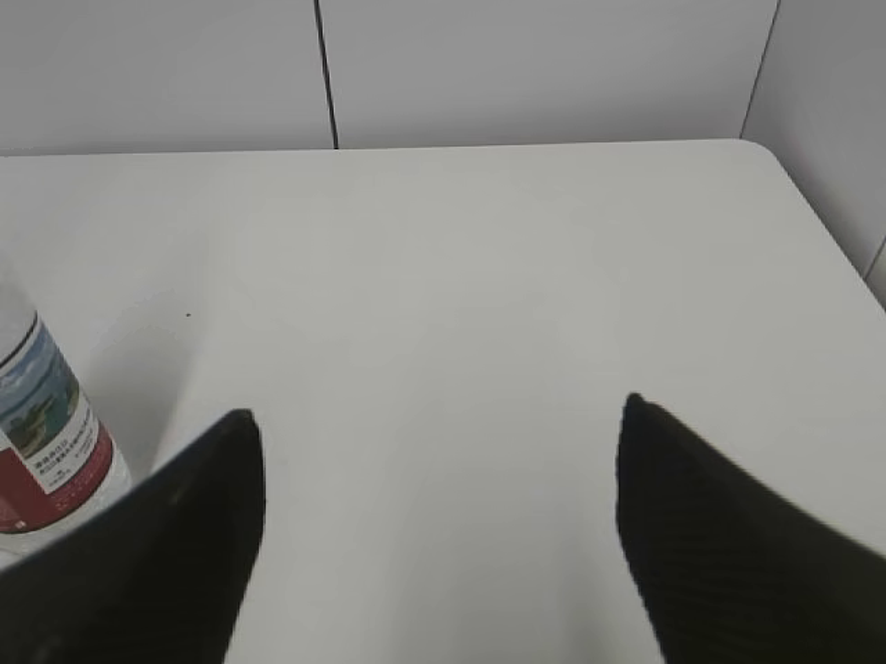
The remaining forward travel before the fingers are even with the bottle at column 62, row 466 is 14.2 cm.
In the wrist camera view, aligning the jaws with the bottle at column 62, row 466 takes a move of 15.8 cm left and 11.0 cm down.
